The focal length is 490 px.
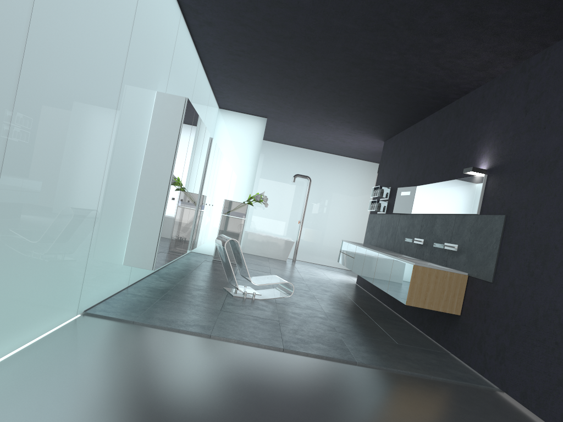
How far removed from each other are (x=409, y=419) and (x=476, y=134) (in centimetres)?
459

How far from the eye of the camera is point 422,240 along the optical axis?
27.1ft

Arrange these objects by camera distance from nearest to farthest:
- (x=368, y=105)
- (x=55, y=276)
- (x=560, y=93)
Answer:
(x=55, y=276)
(x=560, y=93)
(x=368, y=105)

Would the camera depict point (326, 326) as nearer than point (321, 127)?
Yes

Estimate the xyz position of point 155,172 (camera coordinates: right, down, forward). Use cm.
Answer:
(-157, -61, 610)

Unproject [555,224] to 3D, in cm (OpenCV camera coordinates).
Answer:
(265, 3, 471)

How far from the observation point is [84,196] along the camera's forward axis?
14.3 feet

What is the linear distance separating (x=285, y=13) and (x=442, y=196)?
147 inches

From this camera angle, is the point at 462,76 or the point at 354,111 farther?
the point at 354,111

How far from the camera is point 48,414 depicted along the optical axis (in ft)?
9.02

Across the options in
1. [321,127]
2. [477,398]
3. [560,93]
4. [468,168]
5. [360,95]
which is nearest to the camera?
[477,398]

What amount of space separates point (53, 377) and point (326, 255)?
13.7 meters

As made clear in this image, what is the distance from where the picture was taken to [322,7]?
5.60 metres

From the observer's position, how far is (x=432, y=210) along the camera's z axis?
8026mm

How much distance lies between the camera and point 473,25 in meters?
5.30

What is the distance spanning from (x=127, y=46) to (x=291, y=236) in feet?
40.0

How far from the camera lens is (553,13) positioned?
4.74 m

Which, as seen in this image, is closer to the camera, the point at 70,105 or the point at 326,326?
the point at 70,105

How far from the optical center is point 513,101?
19.8 feet

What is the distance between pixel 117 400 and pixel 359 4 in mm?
4582

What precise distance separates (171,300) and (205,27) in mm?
3870

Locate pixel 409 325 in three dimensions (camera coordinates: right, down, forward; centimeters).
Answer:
(208, 170, 795)

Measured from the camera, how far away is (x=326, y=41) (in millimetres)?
6607
